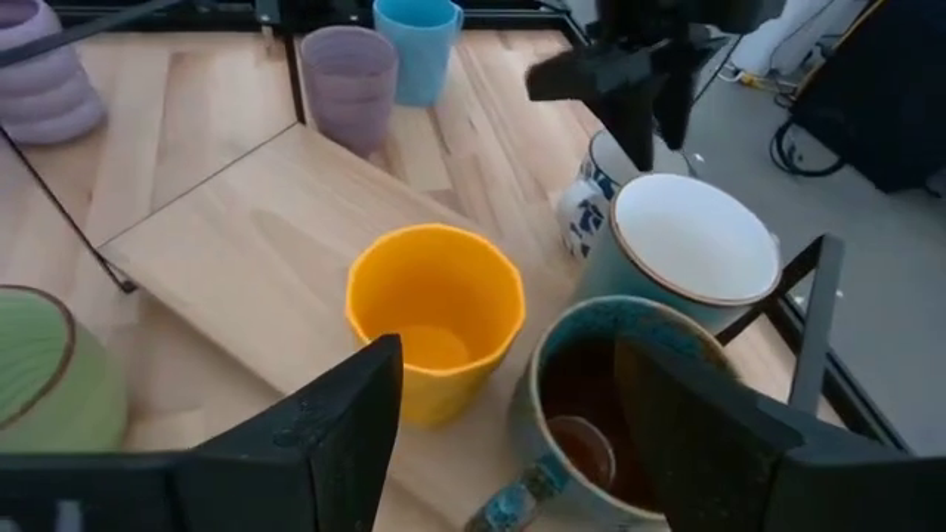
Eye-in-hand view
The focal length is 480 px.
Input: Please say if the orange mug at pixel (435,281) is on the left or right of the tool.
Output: left
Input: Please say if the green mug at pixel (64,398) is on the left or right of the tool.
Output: left
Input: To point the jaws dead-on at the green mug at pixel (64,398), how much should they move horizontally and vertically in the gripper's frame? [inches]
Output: 8.2 in left, then 3.3 in down
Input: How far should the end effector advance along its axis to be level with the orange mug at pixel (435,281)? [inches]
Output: 6.7 in
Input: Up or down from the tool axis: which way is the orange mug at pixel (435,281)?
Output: down
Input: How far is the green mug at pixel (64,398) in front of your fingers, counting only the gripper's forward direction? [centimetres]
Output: 9.8 cm
